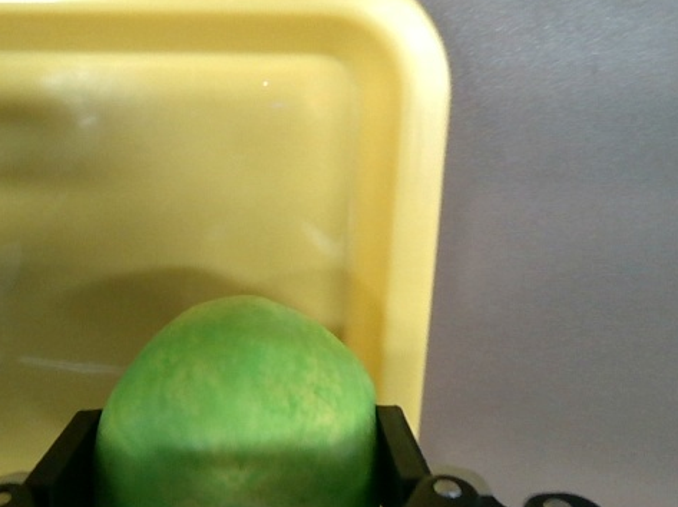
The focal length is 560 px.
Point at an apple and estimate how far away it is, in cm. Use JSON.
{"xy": [235, 444], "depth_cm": 12.3}
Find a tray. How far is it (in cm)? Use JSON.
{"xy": [69, 151], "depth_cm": 19.3}
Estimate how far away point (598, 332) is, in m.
0.205
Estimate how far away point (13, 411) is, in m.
0.222
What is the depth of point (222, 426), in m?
0.124
